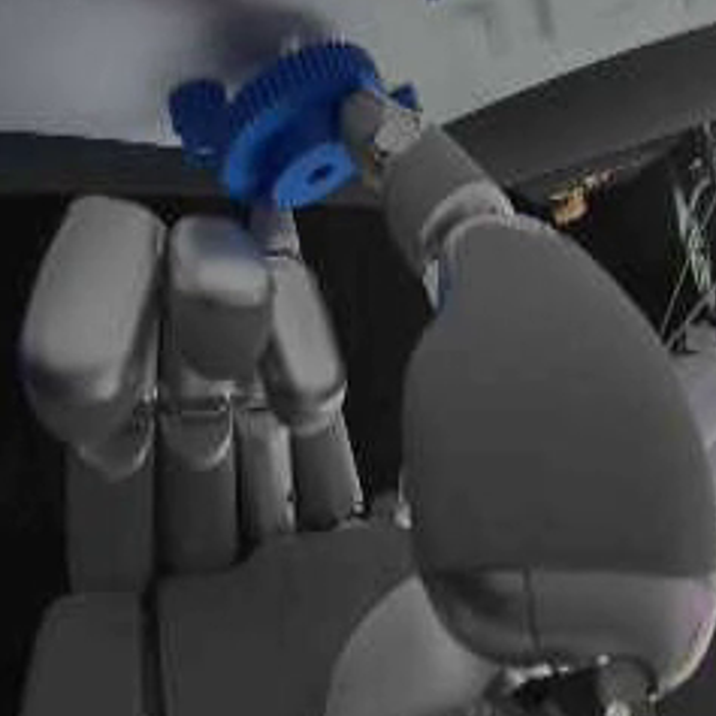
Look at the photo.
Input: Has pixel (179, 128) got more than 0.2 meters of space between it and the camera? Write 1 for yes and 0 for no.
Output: 0
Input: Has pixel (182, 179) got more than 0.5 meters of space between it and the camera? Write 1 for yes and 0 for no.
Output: 0
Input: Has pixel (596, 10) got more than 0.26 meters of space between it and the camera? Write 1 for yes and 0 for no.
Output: 0
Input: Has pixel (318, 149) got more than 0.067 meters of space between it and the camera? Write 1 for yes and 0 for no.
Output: 1
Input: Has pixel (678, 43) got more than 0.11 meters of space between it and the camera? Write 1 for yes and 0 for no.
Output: 1
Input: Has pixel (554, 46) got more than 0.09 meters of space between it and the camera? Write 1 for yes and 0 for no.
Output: 1
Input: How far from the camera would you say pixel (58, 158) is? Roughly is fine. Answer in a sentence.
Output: It's roughly 0.14 meters from the lens.
